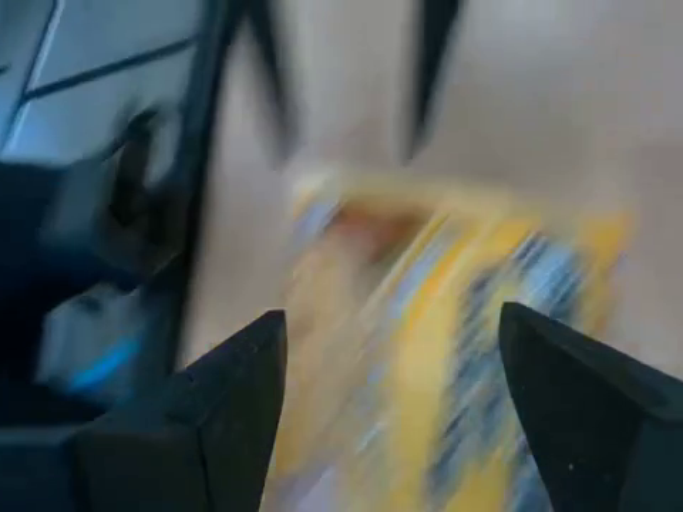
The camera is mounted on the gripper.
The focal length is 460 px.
Prompt: If you measured from the camera, would the spot at pixel x=339, y=286 or the spot at pixel x=208, y=151 be closer? Use a full sentence.
Response: Between the spot at pixel x=339, y=286 and the spot at pixel x=208, y=151, the one that comes first in depth is the spot at pixel x=339, y=286.

Prompt: How far is the spot at pixel x=430, y=177 from me, looking through this camera in mm? Use a full sentence.
Response: The camera sees the spot at pixel x=430, y=177 at a depth of 201 mm.

Prompt: Quick one: depth of the spot at pixel x=663, y=352 in mm? Use a full sentence.
Response: Measured from the camera, the spot at pixel x=663, y=352 is 145 mm away.

Prompt: How far into the scene is the spot at pixel x=87, y=272, counting from the camera in mm? Use a full sentence.
Response: The spot at pixel x=87, y=272 lies at roughly 201 mm from the camera.

